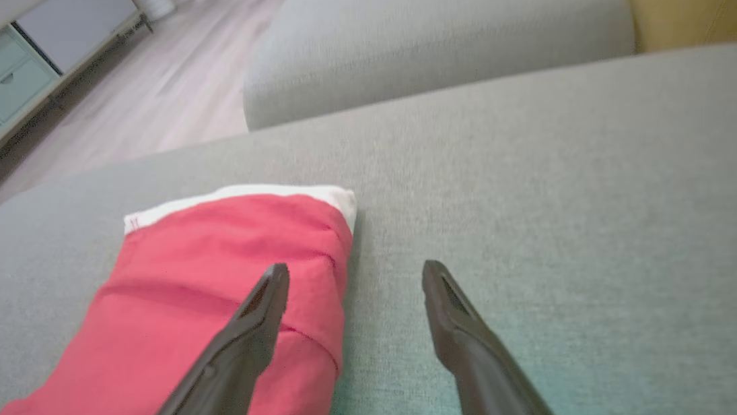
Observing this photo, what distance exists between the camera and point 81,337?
0.139 m

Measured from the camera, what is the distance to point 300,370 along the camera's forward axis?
114 millimetres

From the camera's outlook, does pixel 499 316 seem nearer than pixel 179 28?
Yes

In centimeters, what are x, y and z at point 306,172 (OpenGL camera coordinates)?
(-4.8, 2.6, -25.6)

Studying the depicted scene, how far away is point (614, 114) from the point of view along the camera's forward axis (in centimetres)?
22.1

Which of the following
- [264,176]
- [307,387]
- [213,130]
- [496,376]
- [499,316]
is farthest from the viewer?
[213,130]

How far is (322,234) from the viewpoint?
155 mm

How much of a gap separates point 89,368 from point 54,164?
1957 mm

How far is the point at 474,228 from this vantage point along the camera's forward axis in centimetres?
18.1

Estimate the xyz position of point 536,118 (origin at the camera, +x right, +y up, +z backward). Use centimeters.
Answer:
(11.3, 6.0, -23.7)

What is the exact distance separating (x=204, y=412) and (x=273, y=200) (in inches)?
4.64

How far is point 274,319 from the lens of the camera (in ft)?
0.284

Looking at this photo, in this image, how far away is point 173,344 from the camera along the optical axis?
0.410ft

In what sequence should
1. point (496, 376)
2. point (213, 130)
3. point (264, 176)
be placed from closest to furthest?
point (496, 376)
point (264, 176)
point (213, 130)

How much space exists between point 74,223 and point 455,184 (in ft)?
1.190

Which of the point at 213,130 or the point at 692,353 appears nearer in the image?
the point at 692,353

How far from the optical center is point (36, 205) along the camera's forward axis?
378 millimetres

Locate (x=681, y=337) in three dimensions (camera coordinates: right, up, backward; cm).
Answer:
(12.2, -5.0, -12.5)

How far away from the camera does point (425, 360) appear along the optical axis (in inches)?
5.51

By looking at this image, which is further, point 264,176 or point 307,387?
point 264,176

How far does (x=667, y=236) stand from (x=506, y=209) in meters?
0.071

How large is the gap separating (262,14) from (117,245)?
84.82 inches

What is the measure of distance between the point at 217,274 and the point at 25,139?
8.832 feet
